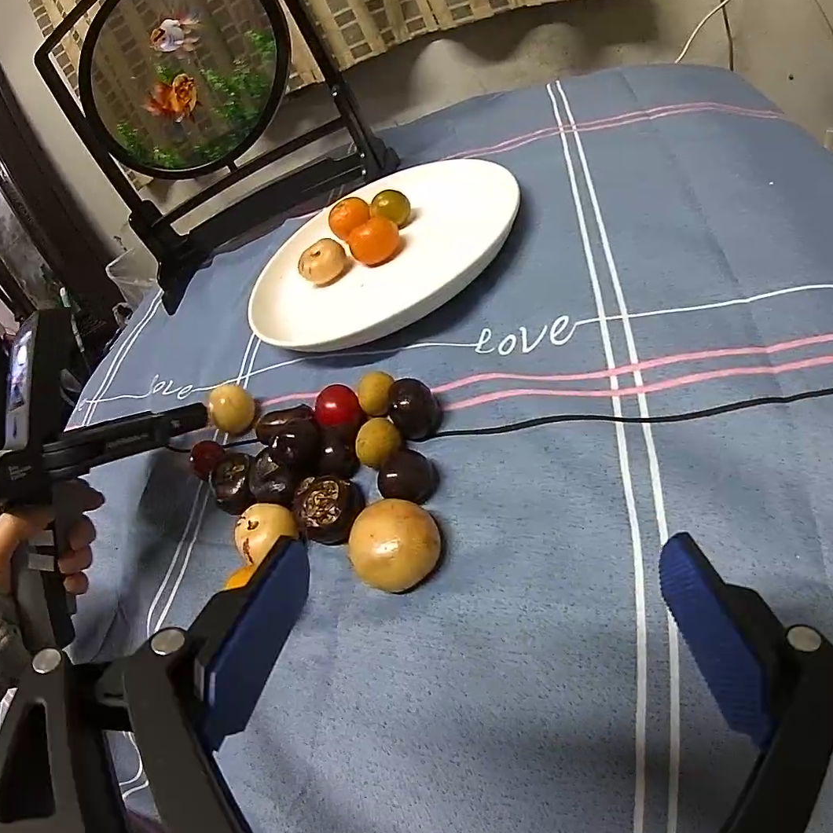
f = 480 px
Input: Looking at the largest tan fruit, how wide is it? Roughly is fine. Write numbers in words.
Output: Two inches
Input: Report the depth value at the black stand. Roughly is fine. Write numbers in words.
Output: Fifteen inches
Input: Can you see whether the blue tablecloth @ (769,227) or the largest tan fruit is farther from the camera?
Output: The blue tablecloth
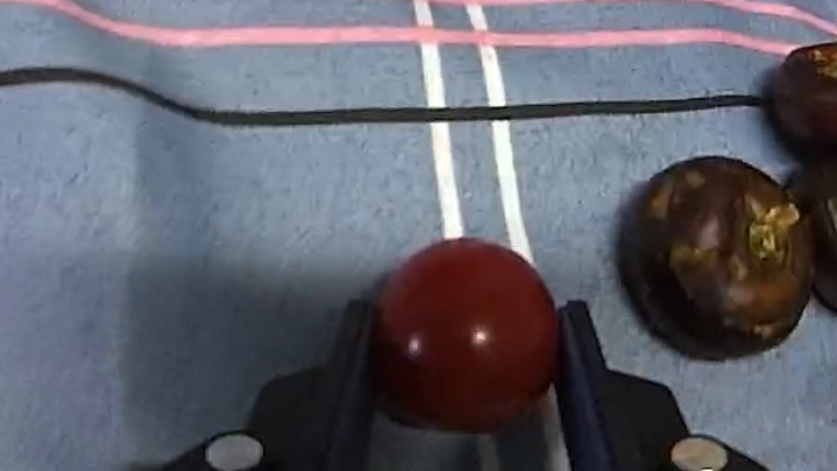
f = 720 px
Input: Looking at the dark red tomato, how wide is it? Roughly is fine. Write numbers in words.
Output: One inch
Input: Report the depth value at the dark red tomato. Roughly is fine. Write numbers in words.
Output: Four inches
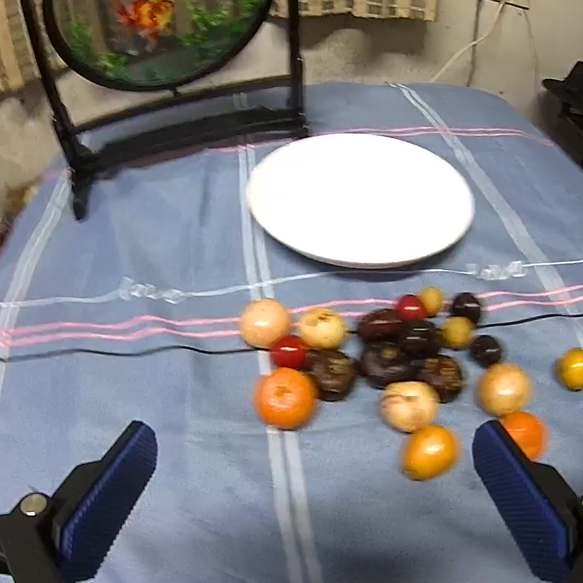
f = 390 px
Input: Looking at the orange, how wide is it? Roughly is fine. Write numbers in words.
Output: Two inches
Input: Report the depth value at the empty white plate. Roughly is fine. Write numbers in words.
Output: Eighteen inches
